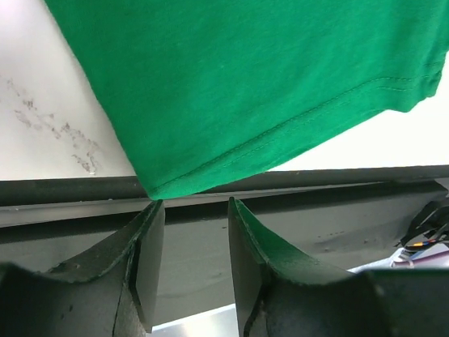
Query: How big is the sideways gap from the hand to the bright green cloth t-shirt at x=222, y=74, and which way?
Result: Right: 1.1 centimeters.
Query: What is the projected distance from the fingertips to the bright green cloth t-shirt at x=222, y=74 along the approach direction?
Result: Approx. 2.5 centimeters.
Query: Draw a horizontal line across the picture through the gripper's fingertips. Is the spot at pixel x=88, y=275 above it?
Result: No.
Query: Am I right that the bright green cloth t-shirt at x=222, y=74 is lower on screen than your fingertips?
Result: No.
